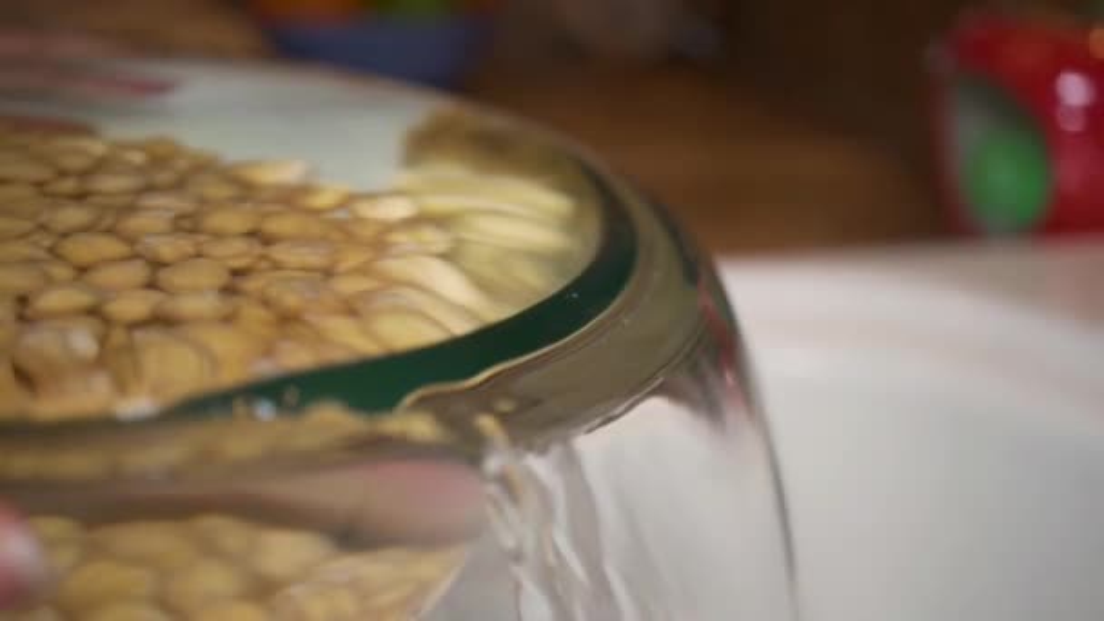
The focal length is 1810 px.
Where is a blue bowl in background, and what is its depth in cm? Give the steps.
Pixel: (393, 46)
Edges: (269, 37), (483, 48)
Size in pixels = sqrt((483 - 269)^2 + (48 - 37)^2) = 214 px
True size ≈ 23.0 cm
Distance from the camera = focal length * true size / size in pixels = 1810 * 23.0 / 214 = 194.5 cm
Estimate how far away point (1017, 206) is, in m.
1.364
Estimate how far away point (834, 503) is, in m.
1.163
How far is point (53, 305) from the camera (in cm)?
91.0
